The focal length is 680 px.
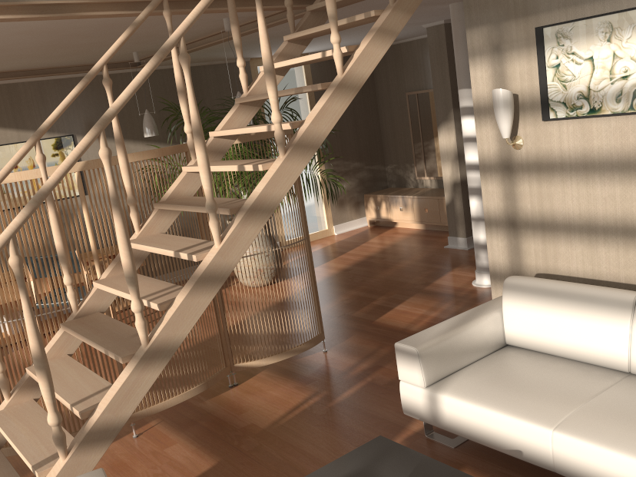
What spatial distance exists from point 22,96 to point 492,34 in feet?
16.1

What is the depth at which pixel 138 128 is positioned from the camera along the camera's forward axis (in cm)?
751

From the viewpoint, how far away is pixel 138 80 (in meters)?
2.81

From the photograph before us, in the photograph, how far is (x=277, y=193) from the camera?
10.6ft

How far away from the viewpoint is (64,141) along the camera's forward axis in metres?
7.04

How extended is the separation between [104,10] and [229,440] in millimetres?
2491

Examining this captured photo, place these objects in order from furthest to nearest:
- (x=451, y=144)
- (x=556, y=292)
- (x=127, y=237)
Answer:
(x=451, y=144)
(x=556, y=292)
(x=127, y=237)

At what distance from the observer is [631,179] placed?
3.33 metres

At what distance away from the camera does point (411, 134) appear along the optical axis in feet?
29.9

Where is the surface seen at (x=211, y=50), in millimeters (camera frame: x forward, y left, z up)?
(6595, 1021, 1809)

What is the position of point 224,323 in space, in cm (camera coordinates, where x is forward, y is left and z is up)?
(452, 62, -56)

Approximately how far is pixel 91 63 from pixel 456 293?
4311 millimetres

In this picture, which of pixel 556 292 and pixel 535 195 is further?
pixel 535 195

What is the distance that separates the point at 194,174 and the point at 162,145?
12.8 feet

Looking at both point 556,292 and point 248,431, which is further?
point 248,431

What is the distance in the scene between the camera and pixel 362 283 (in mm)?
6623

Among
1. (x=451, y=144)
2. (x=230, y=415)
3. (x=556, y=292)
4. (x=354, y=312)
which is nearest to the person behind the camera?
(x=556, y=292)

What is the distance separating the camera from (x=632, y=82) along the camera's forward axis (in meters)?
3.20

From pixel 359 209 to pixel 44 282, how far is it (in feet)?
20.1

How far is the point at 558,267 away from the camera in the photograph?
12.4 ft

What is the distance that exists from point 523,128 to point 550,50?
451 millimetres

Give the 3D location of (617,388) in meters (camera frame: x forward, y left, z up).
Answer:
(2.90, -1.29, -0.65)

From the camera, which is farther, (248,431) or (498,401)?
(248,431)
